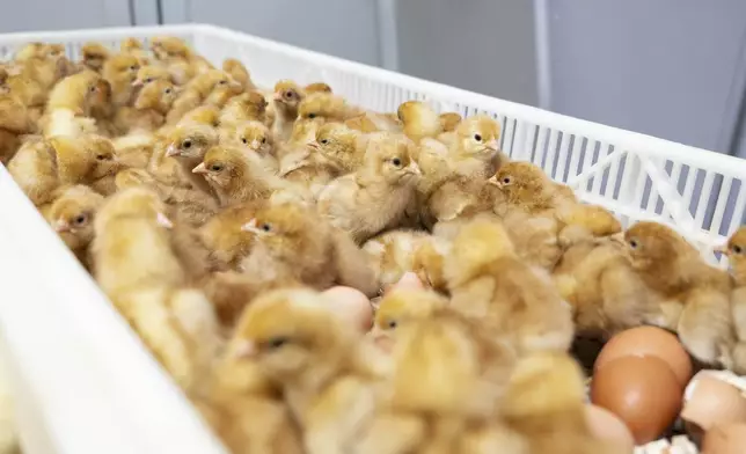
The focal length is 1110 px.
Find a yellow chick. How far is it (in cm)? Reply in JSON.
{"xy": [685, 290], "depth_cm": 54.1}
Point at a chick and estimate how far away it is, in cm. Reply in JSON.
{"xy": [153, 285], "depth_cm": 48.9}
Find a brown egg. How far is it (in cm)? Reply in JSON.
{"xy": [649, 348], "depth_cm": 51.7}
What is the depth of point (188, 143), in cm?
66.2
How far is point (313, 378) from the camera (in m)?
0.414
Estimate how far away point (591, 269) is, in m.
0.553
